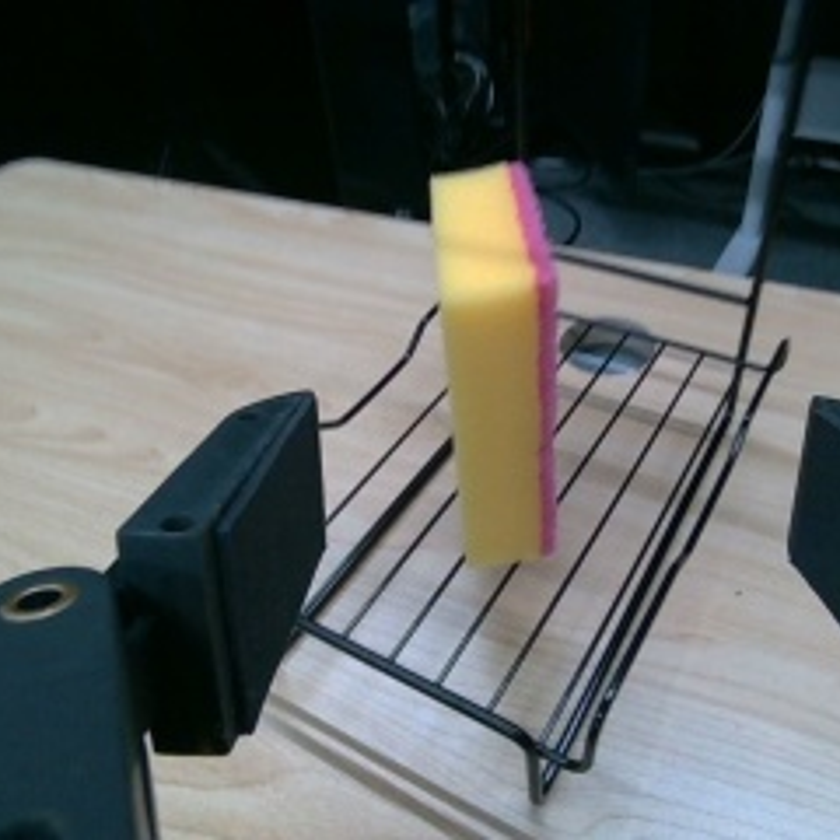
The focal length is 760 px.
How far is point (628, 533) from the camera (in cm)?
30.6
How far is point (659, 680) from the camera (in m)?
0.26
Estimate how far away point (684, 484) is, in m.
0.32
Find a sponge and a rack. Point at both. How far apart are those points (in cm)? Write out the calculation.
Sponge: at (495, 260), depth: about 19.4 cm
Rack: at (509, 638), depth: about 27.5 cm
Gap across the image: about 12.0 cm
Depth gap = 27.5 - 19.4 = 8.1 cm
Total distance = sqrt(gap across the image^2 + depth gap^2) = sqrt(12.0^2 + 8.1^2) = 14.5 cm
